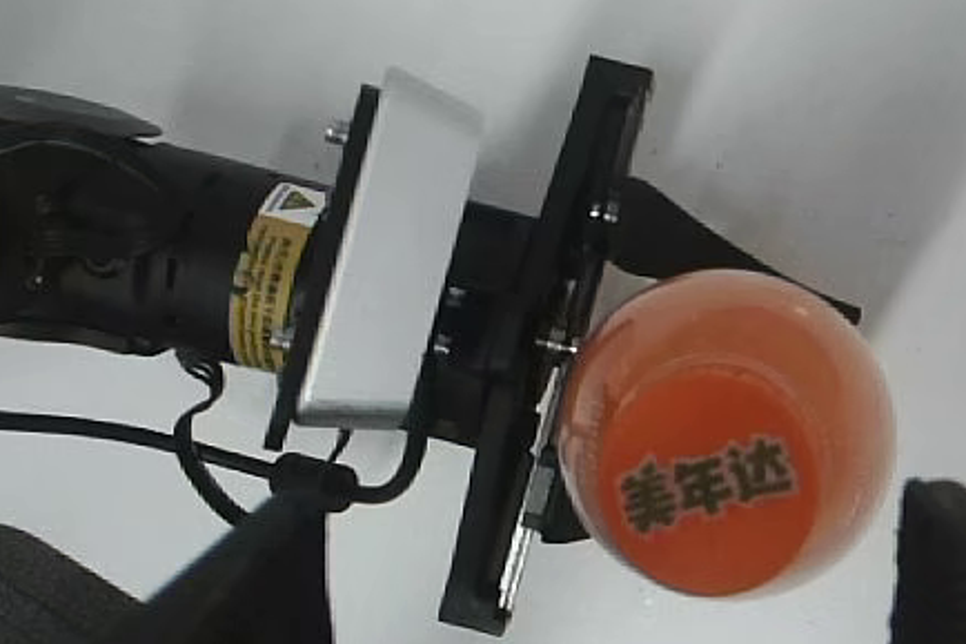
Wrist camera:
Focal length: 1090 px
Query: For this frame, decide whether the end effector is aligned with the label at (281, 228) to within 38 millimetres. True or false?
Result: false
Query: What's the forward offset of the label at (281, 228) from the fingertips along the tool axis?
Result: 173 millimetres
